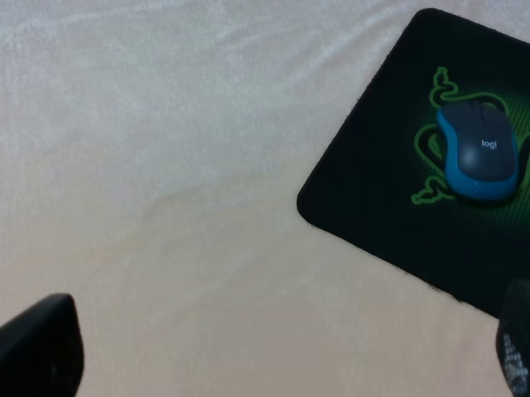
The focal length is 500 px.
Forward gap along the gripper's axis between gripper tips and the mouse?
The fingertips would come level with the mouse after a forward move of 25.8 centimetres.
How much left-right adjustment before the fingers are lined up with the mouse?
Lining my fingers up with the mouse takes a sideways move of 15.3 centimetres to the right.
